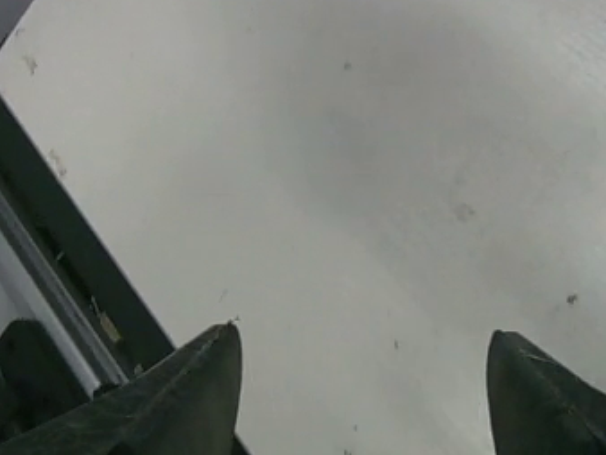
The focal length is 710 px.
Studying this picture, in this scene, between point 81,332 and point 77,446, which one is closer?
point 77,446

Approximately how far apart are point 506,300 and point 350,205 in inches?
3.13

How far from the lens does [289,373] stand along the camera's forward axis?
0.304 meters

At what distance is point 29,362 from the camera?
0.375m

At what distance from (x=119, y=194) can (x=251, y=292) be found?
0.101 meters

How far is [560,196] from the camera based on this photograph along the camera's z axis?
0.255 m

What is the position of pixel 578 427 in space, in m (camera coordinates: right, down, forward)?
(0.036, 0.026, 0.089)

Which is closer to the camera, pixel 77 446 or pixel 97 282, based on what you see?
pixel 77 446

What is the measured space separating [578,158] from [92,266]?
9.81 inches

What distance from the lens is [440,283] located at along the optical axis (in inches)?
10.80

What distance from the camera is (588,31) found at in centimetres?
25.9

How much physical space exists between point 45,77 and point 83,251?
0.361ft

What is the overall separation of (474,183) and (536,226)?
0.031 metres

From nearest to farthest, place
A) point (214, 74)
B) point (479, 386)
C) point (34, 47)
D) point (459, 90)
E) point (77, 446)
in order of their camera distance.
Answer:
point (77, 446)
point (479, 386)
point (459, 90)
point (214, 74)
point (34, 47)

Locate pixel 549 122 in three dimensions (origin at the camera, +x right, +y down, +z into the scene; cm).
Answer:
(9.4, -4.0, 26.2)

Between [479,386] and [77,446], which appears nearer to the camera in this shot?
[77,446]

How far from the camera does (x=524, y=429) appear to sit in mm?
113

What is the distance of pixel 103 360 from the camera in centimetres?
36.3

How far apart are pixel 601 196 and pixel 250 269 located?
0.511ft

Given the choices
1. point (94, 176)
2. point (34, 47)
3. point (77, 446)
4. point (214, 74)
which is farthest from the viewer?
point (34, 47)

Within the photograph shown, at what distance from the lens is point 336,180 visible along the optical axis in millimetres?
308

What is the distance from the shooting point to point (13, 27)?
1.605 ft

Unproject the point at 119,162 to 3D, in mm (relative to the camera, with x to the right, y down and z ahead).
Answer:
(-95, -34, 380)
